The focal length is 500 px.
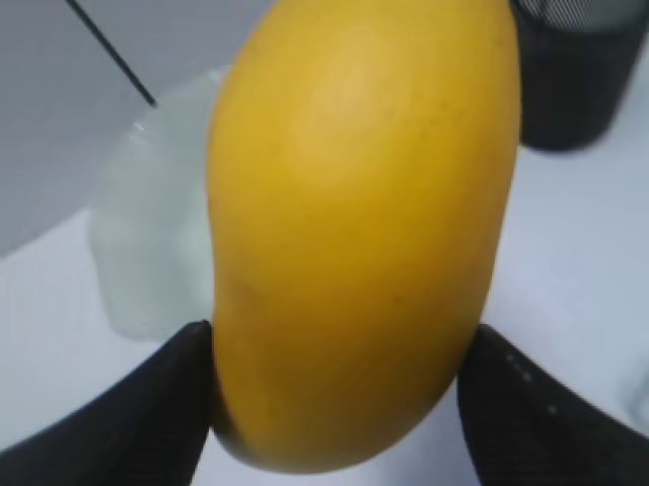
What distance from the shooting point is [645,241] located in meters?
0.29

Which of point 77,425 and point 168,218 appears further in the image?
point 168,218

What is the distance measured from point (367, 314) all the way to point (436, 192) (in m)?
0.02

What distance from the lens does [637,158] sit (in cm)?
31.2

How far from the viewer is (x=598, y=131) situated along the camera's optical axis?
309 millimetres

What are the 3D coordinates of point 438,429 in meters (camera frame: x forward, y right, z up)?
(0.271, 0.061, -0.110)

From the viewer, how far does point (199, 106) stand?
0.34 m

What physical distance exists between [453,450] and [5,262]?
332 mm

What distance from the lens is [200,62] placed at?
1.189 ft

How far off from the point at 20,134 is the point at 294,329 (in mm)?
325

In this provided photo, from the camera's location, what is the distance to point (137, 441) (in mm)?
76

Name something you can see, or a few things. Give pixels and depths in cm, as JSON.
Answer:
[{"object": "mango", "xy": [355, 203], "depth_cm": 7.4}, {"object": "plate", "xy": [153, 244], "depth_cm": 33.0}]

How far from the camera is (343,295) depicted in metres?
0.08

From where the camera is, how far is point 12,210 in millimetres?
372

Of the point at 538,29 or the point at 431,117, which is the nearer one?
the point at 431,117

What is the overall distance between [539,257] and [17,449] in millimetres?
286

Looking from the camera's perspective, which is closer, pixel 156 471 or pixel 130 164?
pixel 156 471

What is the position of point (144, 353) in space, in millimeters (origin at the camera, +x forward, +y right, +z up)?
(320, -115, -82)
